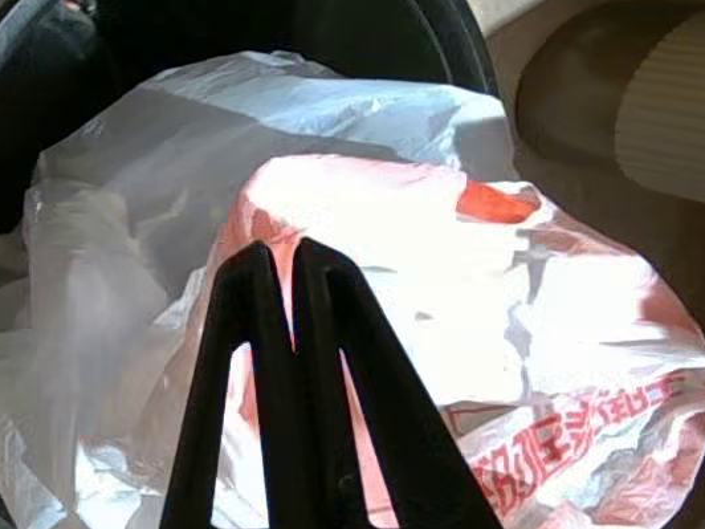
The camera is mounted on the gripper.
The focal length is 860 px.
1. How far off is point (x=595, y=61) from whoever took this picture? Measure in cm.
75.8 cm
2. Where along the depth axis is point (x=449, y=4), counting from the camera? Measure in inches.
13.5 in
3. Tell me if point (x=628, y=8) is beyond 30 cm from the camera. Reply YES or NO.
YES
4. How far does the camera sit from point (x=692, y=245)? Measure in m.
1.080 m
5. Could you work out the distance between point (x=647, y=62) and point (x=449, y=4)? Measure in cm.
43.2 cm
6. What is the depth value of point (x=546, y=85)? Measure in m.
0.790 m
